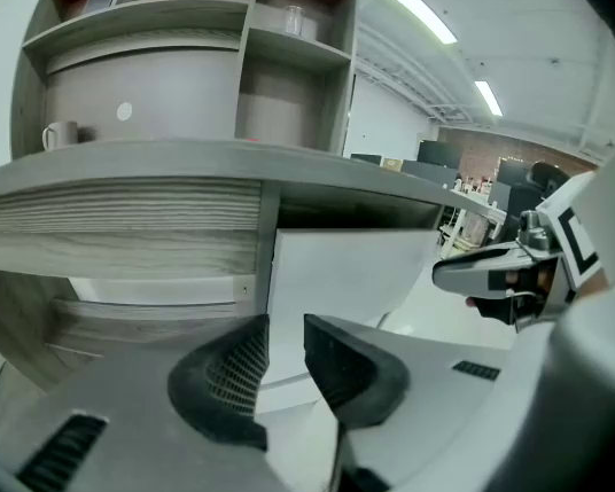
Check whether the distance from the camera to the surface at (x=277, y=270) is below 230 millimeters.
yes
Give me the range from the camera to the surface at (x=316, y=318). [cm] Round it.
10 centimeters
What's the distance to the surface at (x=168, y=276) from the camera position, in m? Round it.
0.09 meters
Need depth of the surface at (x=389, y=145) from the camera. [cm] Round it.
343 centimeters
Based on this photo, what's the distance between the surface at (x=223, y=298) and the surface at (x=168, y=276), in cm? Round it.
4 centimeters
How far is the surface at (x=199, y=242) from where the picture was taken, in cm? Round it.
9 centimeters
